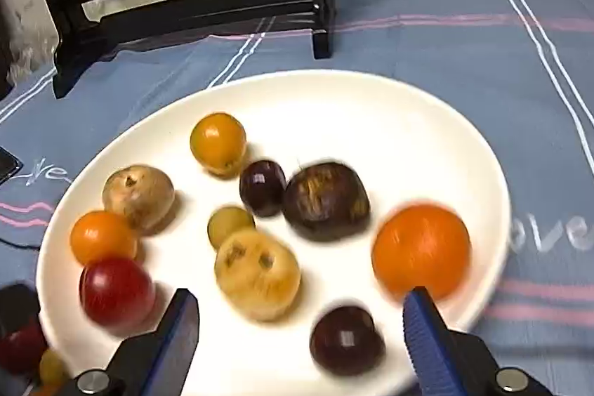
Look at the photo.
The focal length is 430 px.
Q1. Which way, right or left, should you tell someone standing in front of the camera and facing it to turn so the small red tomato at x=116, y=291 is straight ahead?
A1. right

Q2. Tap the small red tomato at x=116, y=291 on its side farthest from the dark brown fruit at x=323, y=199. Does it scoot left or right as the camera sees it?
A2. right

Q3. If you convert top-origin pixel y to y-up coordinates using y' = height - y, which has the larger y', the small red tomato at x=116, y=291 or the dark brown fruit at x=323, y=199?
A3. the dark brown fruit

